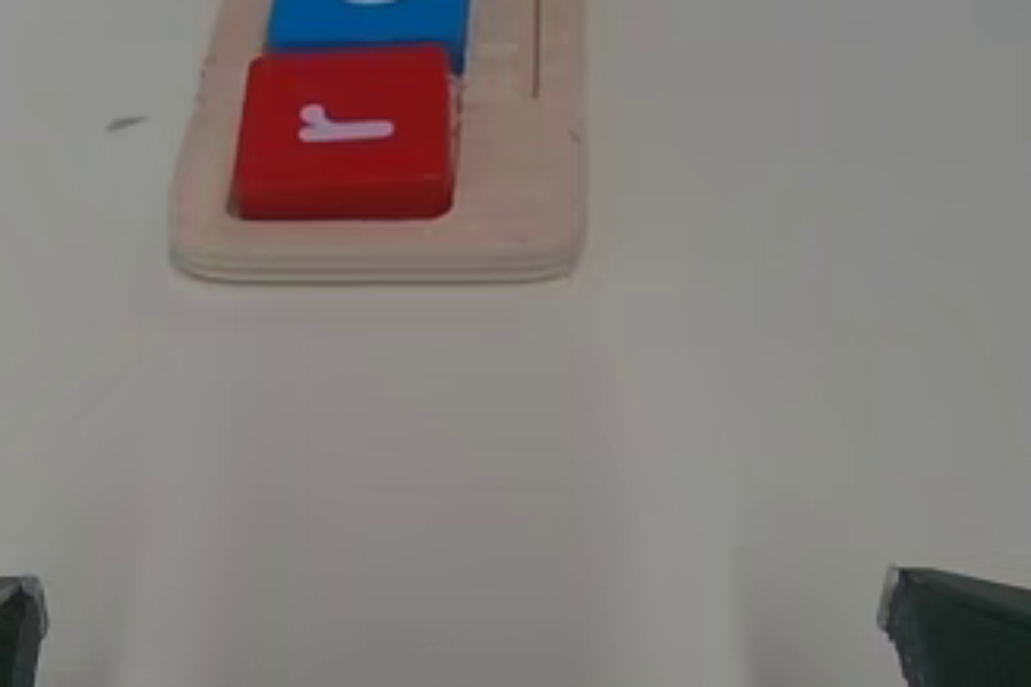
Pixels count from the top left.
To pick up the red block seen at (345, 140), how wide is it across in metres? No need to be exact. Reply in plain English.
It measures about 0.03 metres.
